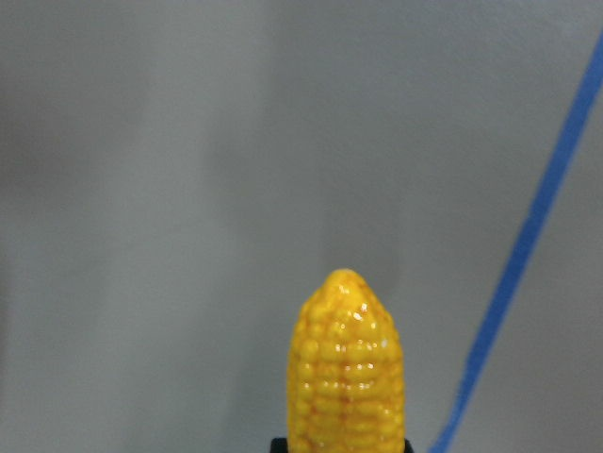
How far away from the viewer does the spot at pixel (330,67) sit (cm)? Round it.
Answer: About 23 centimeters from the camera.
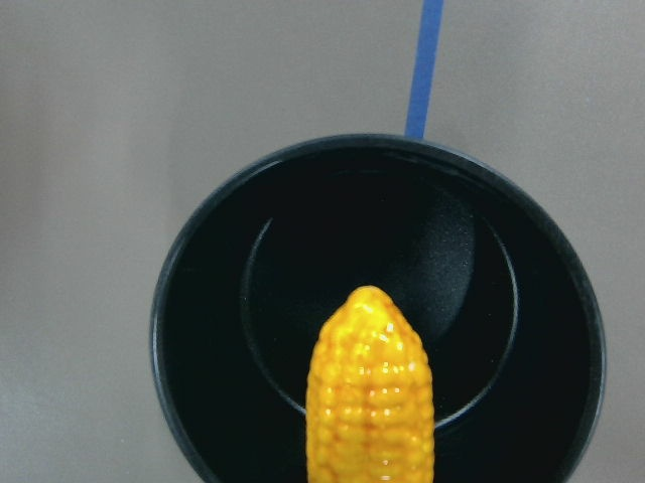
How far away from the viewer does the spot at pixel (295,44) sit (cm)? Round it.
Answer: About 25 centimeters from the camera.
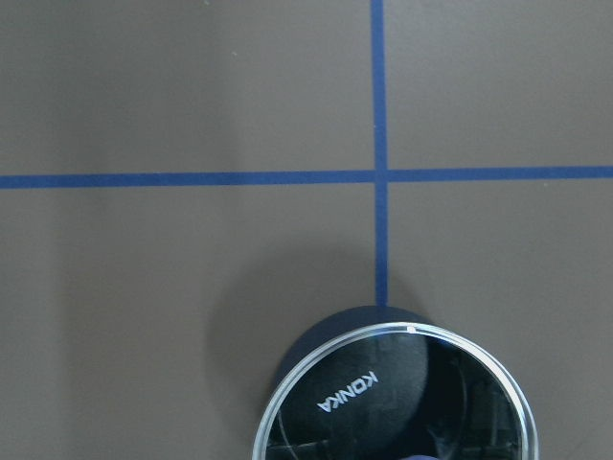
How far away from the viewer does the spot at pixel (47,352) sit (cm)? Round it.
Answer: About 35 centimeters from the camera.
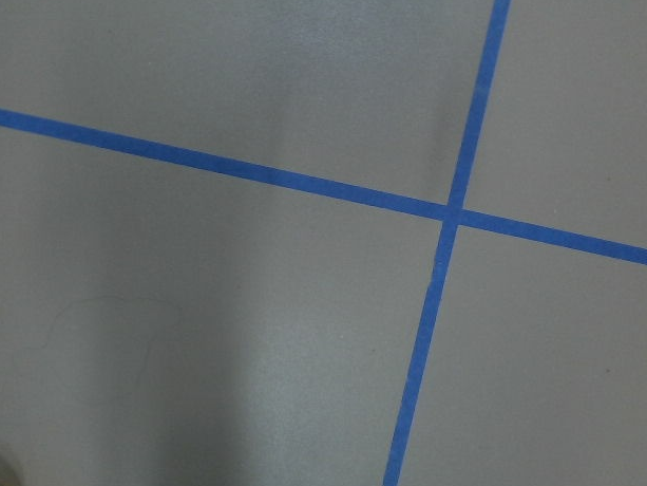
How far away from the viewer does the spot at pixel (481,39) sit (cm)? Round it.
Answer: About 29 centimeters from the camera.
